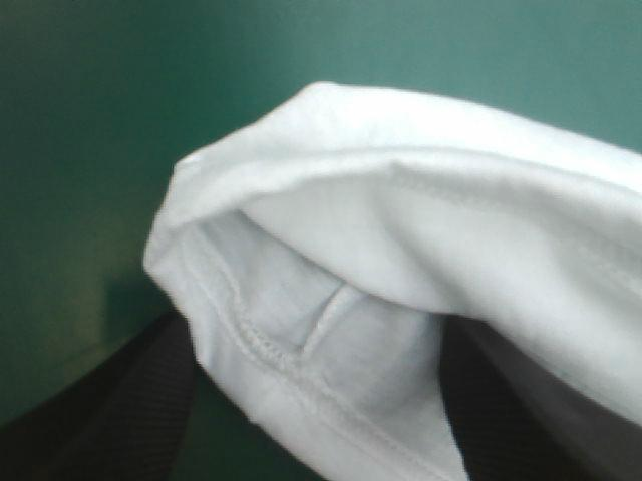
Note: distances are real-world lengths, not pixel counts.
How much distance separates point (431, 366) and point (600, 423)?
52 mm

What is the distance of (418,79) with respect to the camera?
4.52 inches

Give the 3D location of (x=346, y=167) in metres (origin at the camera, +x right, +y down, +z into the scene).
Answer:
(0.006, -0.010, 0.107)

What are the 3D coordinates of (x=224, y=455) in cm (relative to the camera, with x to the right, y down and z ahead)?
(-2.4, 6.2, 12.9)

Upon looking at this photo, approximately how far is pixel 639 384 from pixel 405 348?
0.052m

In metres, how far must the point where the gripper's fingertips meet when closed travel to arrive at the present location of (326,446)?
0.026

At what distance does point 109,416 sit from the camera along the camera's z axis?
0.076m

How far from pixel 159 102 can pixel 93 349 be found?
0.063m

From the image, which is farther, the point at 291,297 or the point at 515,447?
the point at 291,297

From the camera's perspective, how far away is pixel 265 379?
0.390 ft

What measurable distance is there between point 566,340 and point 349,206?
5.7cm

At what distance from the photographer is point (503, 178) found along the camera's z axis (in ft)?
0.355

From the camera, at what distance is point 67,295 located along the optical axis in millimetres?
122

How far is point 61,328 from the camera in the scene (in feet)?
0.403

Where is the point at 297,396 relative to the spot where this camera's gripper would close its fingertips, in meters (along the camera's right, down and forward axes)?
(-0.006, 0.012, 0.000)

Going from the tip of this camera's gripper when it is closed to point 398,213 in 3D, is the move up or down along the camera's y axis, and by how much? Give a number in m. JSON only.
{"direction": "up", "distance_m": 0.032}

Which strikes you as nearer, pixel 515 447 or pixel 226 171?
pixel 515 447

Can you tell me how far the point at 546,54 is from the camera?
0.374ft

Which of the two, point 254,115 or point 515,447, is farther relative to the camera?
point 254,115

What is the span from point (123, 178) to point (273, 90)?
0.134 feet

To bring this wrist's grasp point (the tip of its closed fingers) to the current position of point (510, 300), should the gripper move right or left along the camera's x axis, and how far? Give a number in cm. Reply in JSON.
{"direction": "right", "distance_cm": 4.2}

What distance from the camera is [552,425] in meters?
0.072

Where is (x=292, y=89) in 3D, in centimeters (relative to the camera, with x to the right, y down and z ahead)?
(-0.6, -2.9, 11.5)

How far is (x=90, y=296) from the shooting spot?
0.122 metres

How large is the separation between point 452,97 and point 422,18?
19 mm
